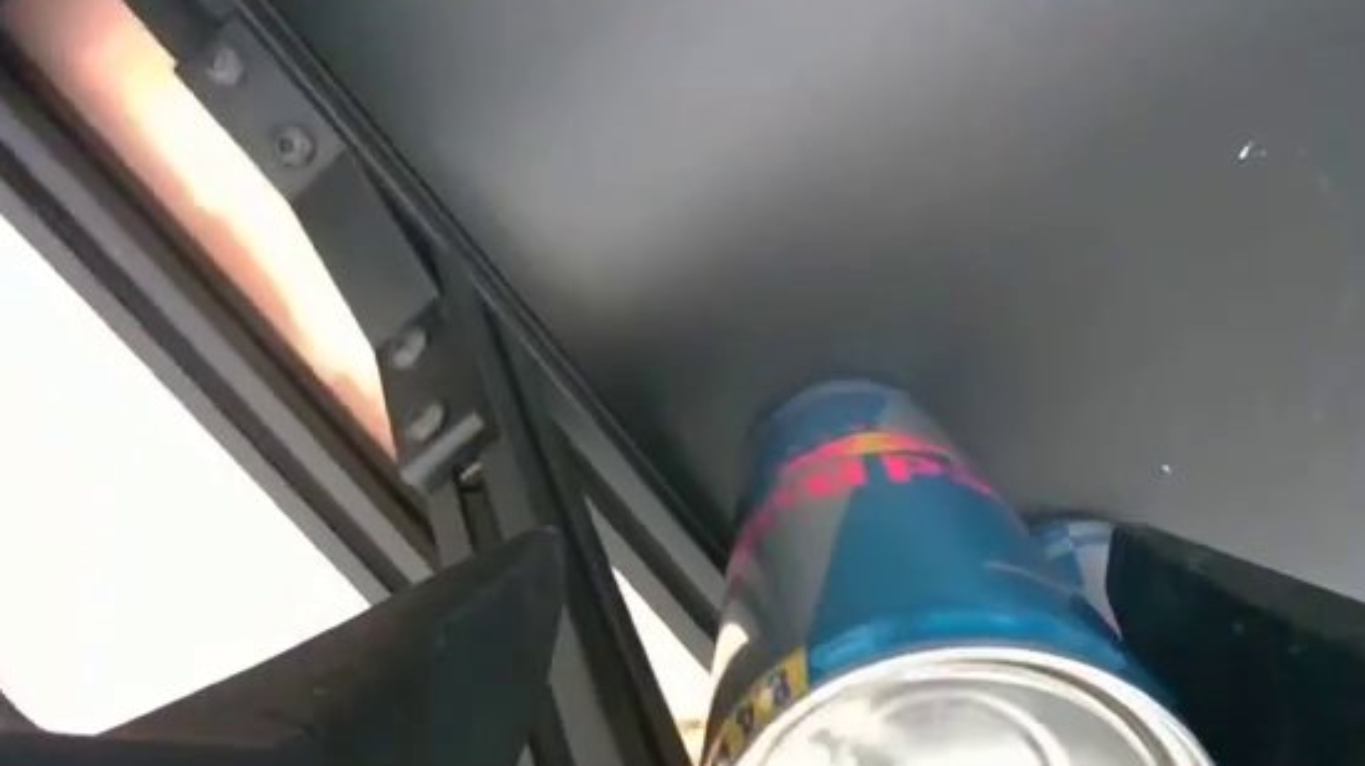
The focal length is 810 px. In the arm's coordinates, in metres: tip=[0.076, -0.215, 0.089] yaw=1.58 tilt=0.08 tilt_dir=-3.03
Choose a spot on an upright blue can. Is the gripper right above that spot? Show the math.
Upright blue can: pixel (913, 640)
Going straight down, the gripper lands at: (832, 565)
Error right in the image ≈ 0.006 m
Error up in the image ≈ 0.007 m, after correcting for the viewing angle (in raw pixels, the point is below the landing spot)
Image right, in the arm's axes = (cos(yaw), sin(yaw)) = (cos(1.58), sin(1.58)) = (-0.009, 1.000)
Image up, in the arm's axes = (-sin(yaw), cos(yaw)) = (-1.000, -0.009)
Move = error right × image right + error up × image up = 0.006 × (-0.009, 1.000) + 0.007 × (-1.000, -0.009) = (-0.007, 0.006) m
Target = tip + move = (0.076, -0.215) + (-0.007, 0.006) = (0.069, -0.209) m
Length of the move = √((-0.007)² + 0.006²) = 0.009 m
Lined up (within 0.02 m)? 0.009 < 0.02, so yes
